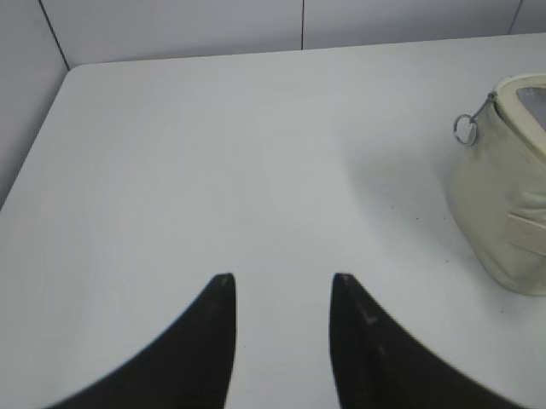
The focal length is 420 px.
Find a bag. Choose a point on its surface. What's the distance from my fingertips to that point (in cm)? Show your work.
Where the fingertips would meet: at (280, 301), depth ≈ 12.0 cm
Bag: at (497, 192), depth ≈ 36.9 cm
Forward = object depth - fingertip depth = 36.9 - 12.0 = 24.9 cm
Right of the fingertips ≈ 19.4 cm
Down from the fingertips ≈ -3.0 cm
Distance = sqrt(forward^2 + right^2 + down^2) = sqrt(24.9^2 + 19.4^2 + (-3.0)^2) = 31.7 cm
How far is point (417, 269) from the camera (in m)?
0.415
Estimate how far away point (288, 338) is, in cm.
37.0
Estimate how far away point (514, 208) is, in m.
0.353
